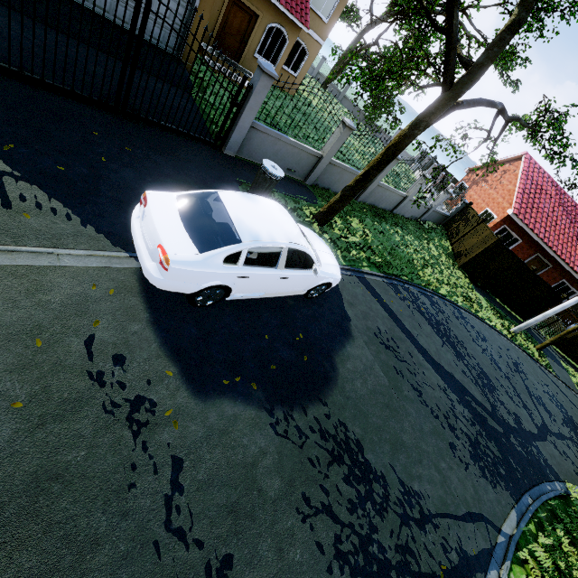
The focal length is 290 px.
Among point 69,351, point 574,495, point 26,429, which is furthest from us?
point 574,495

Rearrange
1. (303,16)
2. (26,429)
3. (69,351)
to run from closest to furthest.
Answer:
(26,429) → (69,351) → (303,16)

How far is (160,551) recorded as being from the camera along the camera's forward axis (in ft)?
9.17

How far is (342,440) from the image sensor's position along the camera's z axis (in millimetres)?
4848

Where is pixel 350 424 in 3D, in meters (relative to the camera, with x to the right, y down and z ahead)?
(1.11, 2.41, 5.17)

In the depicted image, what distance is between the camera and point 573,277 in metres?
21.9

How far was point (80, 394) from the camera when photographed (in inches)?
126

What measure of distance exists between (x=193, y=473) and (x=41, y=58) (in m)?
8.68

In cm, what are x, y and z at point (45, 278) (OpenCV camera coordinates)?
(-314, -13, 373)

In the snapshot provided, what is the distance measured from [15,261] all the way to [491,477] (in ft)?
32.3

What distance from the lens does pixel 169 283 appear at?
4012 mm

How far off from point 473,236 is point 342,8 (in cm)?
1510

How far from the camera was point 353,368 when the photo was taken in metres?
6.17

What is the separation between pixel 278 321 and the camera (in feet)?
18.8

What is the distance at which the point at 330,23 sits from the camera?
16.5 metres

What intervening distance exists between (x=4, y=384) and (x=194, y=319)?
7.35 feet

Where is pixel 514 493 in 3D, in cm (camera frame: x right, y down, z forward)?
(531, 482, 681)

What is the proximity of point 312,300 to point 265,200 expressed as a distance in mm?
2623

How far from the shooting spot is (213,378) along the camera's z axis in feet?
13.8

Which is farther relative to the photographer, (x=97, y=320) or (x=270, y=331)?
(x=270, y=331)

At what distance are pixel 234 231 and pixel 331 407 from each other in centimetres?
394

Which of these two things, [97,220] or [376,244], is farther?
[376,244]
